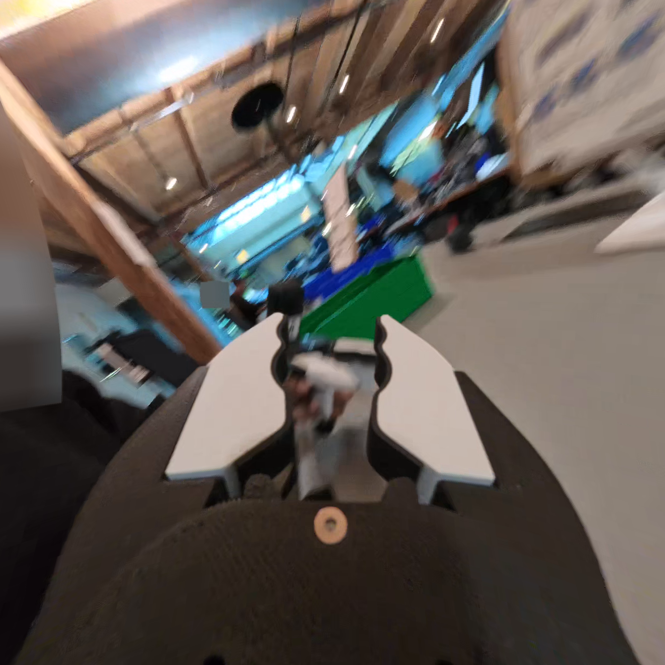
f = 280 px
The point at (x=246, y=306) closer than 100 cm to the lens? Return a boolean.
false
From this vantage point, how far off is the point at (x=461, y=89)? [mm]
1825
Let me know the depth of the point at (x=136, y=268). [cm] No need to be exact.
170
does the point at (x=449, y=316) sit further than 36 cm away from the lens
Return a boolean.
true
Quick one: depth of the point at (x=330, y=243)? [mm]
1560
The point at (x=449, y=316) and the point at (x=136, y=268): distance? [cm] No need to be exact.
189
